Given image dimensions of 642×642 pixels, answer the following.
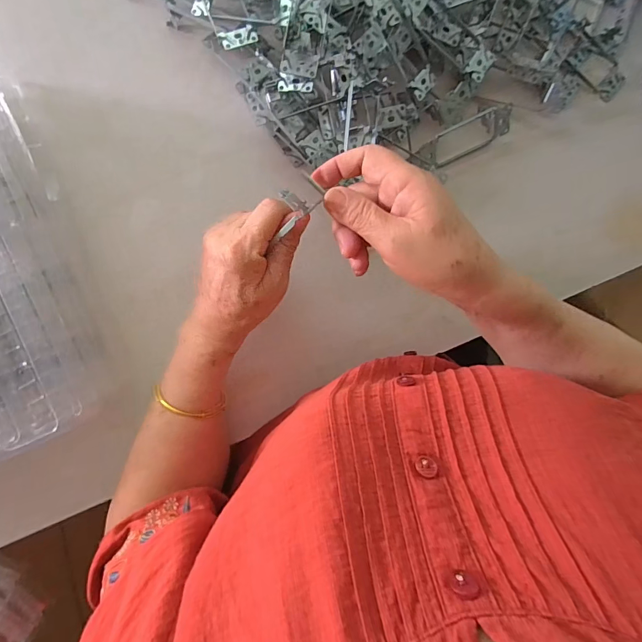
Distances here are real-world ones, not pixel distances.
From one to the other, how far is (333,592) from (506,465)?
0.117 meters

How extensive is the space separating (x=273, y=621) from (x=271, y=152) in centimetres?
37.7

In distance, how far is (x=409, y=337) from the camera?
0.429 m

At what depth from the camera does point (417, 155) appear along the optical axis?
1.284 feet

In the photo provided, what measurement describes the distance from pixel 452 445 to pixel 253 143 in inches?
13.01

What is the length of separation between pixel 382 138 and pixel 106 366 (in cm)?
36.8

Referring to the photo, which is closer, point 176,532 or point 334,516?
point 334,516

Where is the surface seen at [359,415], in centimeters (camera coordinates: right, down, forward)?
(2.2, 6.0, 24.7)

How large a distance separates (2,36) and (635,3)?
2.193 feet

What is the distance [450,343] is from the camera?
1.396 feet

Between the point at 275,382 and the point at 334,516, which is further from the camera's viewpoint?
the point at 275,382

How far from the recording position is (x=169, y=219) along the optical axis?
36.2cm

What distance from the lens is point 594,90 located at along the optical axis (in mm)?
430

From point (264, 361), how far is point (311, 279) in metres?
0.103

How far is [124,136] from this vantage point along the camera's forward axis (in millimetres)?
352

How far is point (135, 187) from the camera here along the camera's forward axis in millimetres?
353

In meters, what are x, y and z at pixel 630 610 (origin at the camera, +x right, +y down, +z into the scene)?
(0.123, 0.117, 0.175)

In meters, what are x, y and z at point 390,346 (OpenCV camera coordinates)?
(0.073, 0.026, 0.428)

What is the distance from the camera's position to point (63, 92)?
33.8 centimetres

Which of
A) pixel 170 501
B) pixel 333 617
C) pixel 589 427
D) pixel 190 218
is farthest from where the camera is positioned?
pixel 190 218

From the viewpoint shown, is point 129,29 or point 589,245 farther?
point 589,245

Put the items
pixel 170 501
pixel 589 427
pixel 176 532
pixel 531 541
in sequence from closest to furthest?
pixel 531 541 → pixel 589 427 → pixel 176 532 → pixel 170 501

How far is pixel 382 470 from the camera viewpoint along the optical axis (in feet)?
0.742
